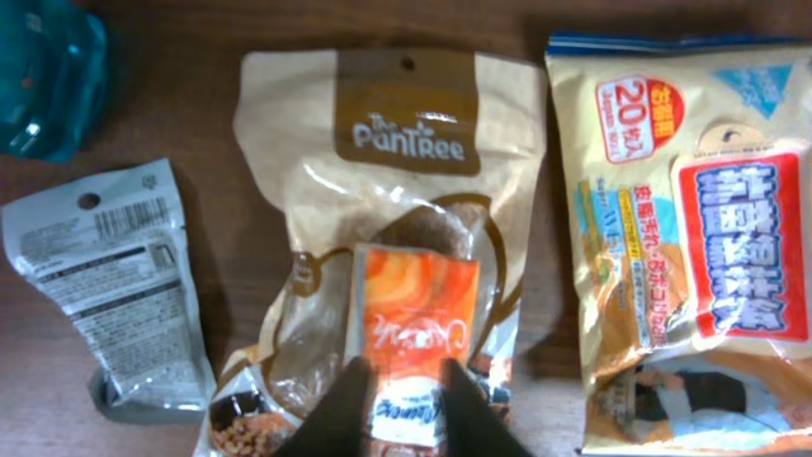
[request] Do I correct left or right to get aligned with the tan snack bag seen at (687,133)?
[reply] right
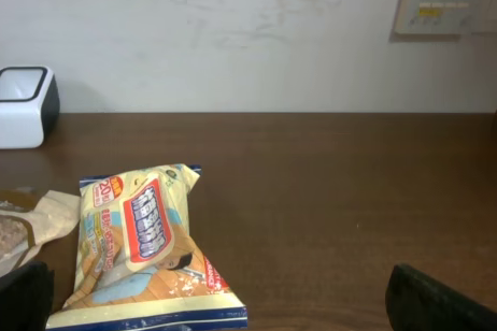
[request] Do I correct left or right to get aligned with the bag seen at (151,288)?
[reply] left
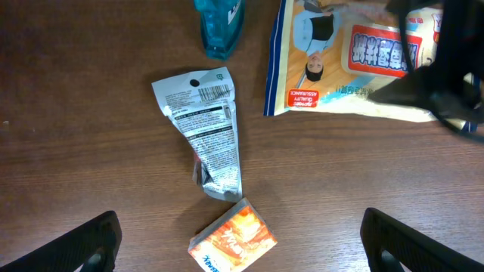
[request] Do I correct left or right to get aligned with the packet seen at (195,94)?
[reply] left
